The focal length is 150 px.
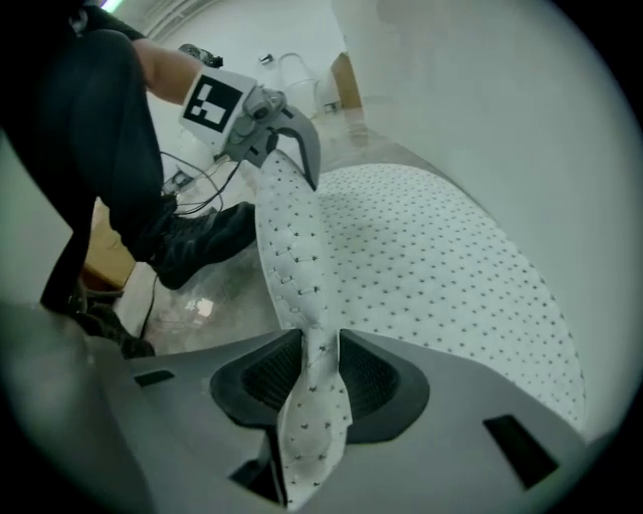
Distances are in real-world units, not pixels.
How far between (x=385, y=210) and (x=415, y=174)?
129mm

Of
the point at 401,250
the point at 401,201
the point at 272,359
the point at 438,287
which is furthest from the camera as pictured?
the point at 401,201

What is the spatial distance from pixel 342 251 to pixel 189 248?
260 mm

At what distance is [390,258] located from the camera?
0.544ft

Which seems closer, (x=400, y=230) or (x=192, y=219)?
(x=400, y=230)

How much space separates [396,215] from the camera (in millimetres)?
200

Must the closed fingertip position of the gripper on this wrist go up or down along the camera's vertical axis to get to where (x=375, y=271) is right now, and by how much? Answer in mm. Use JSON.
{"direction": "up", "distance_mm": 33}

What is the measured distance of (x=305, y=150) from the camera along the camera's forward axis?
16.8 cm

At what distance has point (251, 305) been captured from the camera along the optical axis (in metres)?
0.192

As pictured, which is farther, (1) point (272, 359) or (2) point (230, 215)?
(2) point (230, 215)

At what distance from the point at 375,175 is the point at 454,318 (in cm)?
27.6

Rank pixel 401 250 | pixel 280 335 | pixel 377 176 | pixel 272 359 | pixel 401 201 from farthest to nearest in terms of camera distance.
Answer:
pixel 377 176 > pixel 401 201 > pixel 401 250 > pixel 280 335 > pixel 272 359

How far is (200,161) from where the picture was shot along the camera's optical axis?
1.762 m

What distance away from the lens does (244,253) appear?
26.1 cm

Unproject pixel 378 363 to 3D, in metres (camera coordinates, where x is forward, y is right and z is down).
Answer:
(0.061, 0.029, 0.053)

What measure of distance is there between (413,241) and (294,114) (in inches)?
8.36

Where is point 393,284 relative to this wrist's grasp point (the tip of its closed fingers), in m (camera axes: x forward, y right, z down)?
(0.041, 0.086, -0.020)

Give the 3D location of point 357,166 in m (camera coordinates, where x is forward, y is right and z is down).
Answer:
(0.324, 0.092, -0.206)

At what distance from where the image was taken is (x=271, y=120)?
0.472 ft

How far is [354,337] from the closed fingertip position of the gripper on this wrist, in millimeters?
35

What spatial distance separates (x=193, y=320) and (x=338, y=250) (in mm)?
271

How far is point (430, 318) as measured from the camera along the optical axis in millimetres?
116

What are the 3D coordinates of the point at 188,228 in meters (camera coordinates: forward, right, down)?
(0.224, -0.233, -0.045)

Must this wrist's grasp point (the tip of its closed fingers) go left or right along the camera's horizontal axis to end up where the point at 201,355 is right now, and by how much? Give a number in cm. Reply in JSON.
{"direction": "left", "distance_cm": 4.7}

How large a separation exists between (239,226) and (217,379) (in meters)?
0.248

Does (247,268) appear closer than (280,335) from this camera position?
No

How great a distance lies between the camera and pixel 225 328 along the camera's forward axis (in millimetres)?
182
